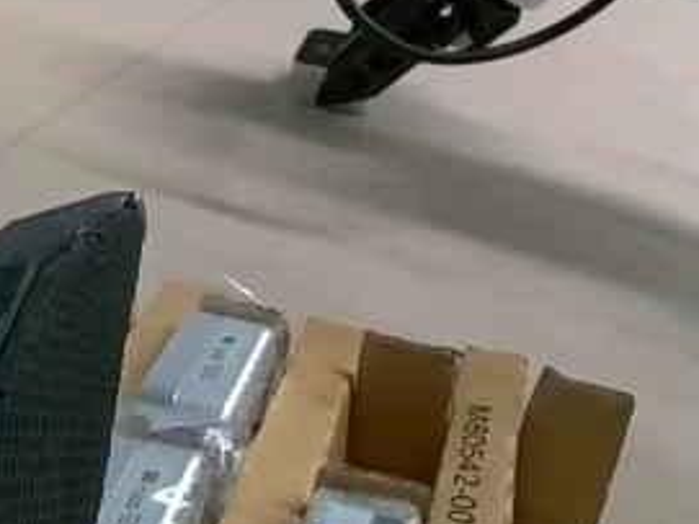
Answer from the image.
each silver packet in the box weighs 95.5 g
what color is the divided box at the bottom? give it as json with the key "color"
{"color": "brown"}
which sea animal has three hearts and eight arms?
an octopus
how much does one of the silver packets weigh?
95.5 g
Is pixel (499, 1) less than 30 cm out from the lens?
no
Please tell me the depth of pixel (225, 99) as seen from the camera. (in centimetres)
47.1
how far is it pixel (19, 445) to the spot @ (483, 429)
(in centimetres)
18.5
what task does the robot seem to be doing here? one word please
packing
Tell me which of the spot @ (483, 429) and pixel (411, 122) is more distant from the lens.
pixel (411, 122)
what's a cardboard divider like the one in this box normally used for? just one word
separating
